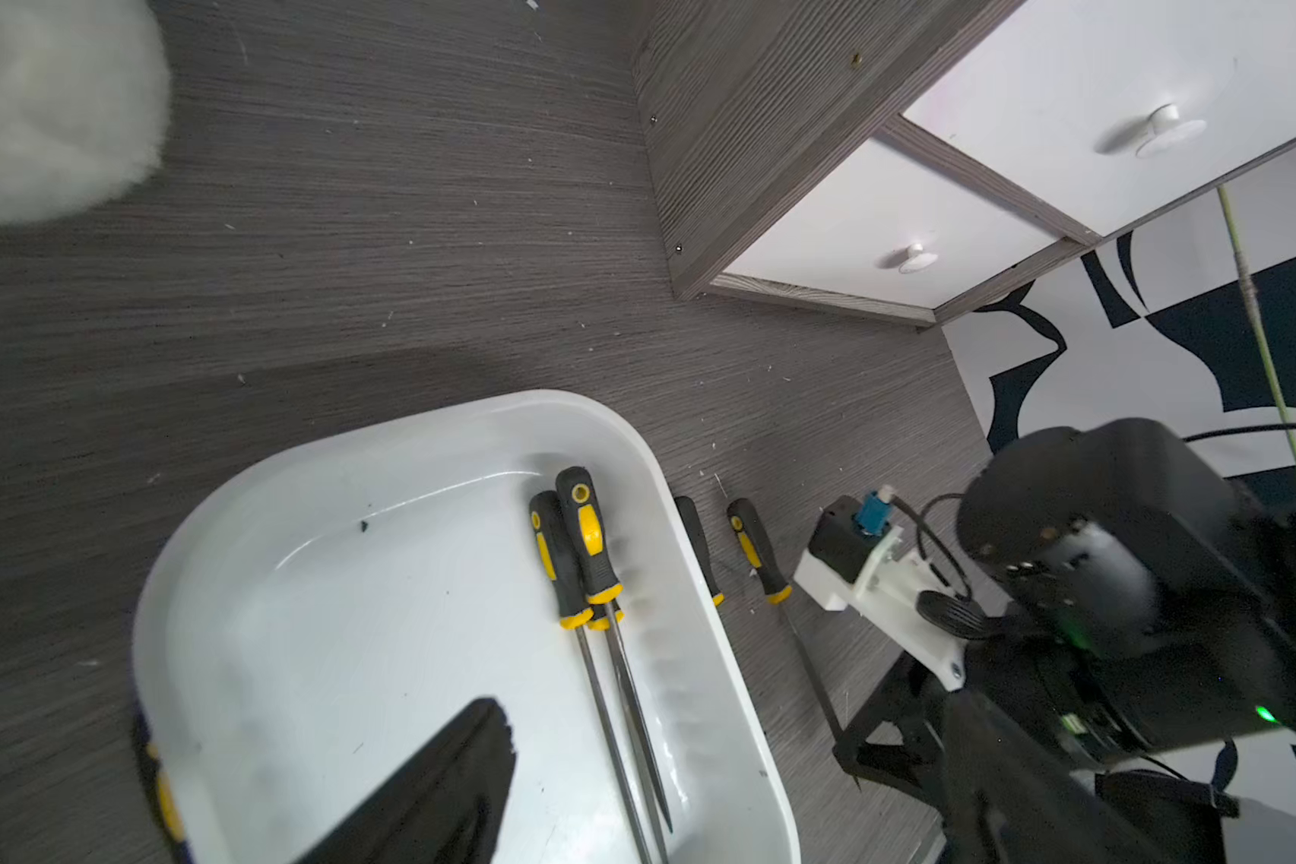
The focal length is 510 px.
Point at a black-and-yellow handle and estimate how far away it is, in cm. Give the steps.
Location: (741, 511)
Edge pixels: (734, 500), (783, 600)
Apparent span = sqrt((783 - 734)**2 + (600 - 500)**2) = 111 px
Actual span ~ 6.7 cm
Distance = focal length * actual span / apparent span = 510 * 6.7 / 111 = 30.8 cm
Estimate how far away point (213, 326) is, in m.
0.201
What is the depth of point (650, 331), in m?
0.331
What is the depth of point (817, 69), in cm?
24.9
